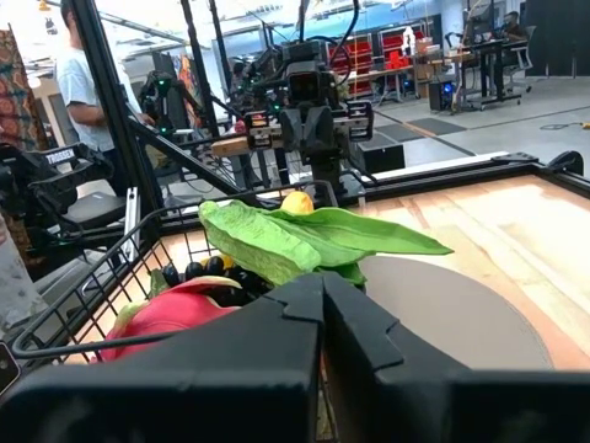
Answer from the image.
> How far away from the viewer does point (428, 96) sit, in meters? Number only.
5.215
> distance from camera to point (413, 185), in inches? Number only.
29.8
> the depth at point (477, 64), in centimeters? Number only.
499.5
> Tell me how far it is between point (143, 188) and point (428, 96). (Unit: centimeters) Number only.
513.6
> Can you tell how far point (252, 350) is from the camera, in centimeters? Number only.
6.5
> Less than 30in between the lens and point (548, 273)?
Yes
